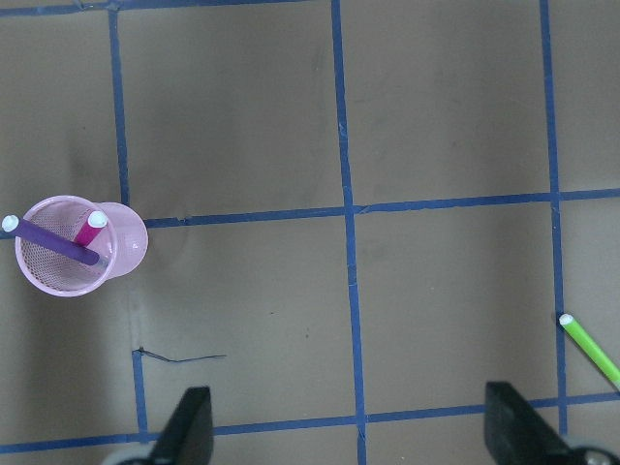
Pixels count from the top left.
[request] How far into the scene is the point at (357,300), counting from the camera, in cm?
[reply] 51.3
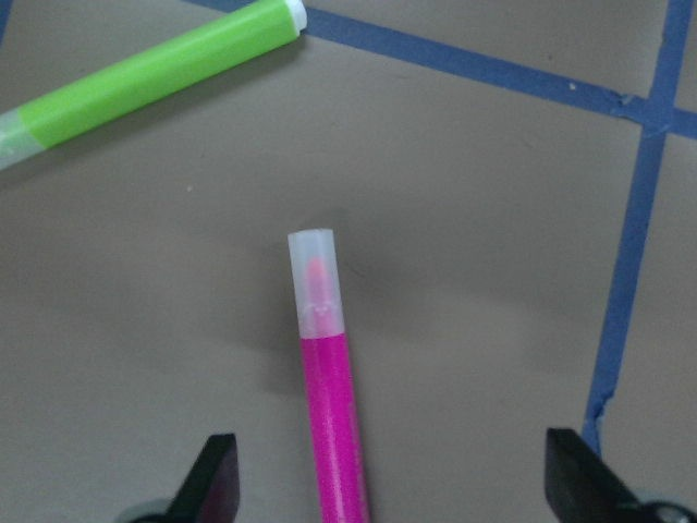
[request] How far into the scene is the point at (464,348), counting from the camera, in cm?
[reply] 18.2
